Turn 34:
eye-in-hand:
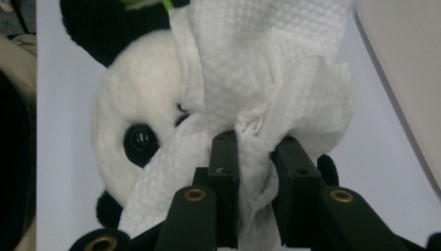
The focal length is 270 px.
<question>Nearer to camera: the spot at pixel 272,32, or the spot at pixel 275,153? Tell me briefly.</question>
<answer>The spot at pixel 275,153, I think.</answer>
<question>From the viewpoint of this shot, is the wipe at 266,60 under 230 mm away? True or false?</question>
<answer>true</answer>
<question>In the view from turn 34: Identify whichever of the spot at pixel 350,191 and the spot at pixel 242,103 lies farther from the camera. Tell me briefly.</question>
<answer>Farther: the spot at pixel 242,103</answer>
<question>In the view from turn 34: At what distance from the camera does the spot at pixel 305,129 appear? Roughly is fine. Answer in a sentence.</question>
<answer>The spot at pixel 305,129 sits about 104 mm away.</answer>
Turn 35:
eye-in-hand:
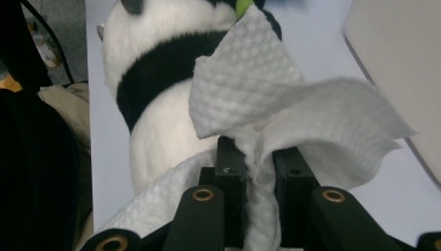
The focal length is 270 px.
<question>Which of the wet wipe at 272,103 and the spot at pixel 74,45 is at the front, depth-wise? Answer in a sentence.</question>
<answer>That's the wet wipe at 272,103.</answer>
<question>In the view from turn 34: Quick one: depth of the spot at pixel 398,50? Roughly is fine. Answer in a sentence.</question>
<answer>I'd estimate 228 mm.</answer>
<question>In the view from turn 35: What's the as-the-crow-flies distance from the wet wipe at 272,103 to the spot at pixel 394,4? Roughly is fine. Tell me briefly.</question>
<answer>~223 mm</answer>
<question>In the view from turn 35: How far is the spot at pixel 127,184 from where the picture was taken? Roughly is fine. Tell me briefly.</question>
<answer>Roughly 248 mm.</answer>
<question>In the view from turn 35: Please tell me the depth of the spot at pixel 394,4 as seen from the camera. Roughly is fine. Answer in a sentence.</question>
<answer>It's 236 mm away.</answer>
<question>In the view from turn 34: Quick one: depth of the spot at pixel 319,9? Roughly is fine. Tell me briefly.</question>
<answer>Estimated at 119 mm.</answer>
